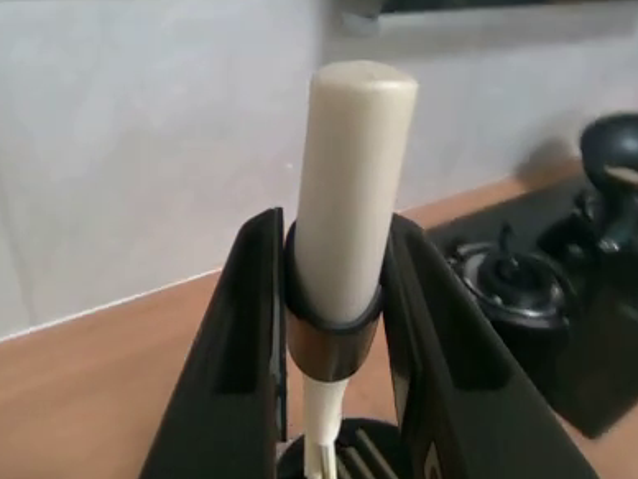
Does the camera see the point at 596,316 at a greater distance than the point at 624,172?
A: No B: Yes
A: No
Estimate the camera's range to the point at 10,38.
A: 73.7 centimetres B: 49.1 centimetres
B: 49.1 centimetres
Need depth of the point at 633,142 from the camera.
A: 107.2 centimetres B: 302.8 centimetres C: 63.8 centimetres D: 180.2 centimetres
A: 107.2 centimetres
